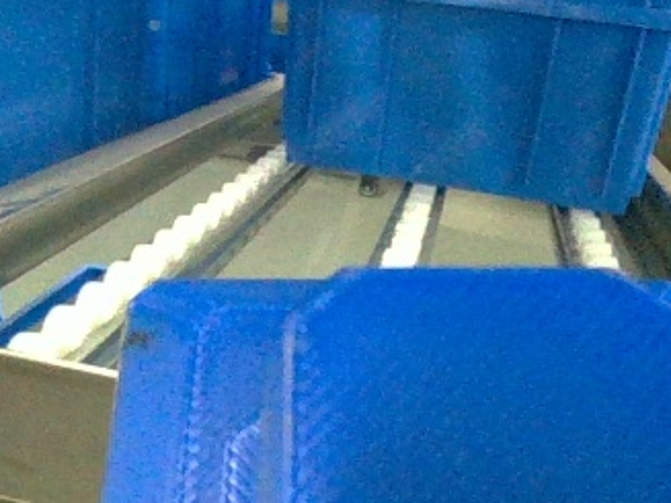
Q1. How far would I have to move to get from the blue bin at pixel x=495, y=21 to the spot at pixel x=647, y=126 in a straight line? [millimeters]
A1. Best guess: 153 millimeters.

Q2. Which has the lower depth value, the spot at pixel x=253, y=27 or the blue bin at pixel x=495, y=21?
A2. I'd say the blue bin at pixel x=495, y=21.

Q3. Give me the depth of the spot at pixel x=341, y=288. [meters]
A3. Approximately 0.076 meters.

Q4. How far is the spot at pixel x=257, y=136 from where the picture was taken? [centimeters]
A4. The depth is 94.0 centimeters.

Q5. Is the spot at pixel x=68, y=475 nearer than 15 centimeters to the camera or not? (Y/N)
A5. N

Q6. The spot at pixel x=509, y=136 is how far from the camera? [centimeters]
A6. Its depth is about 73.5 centimeters.

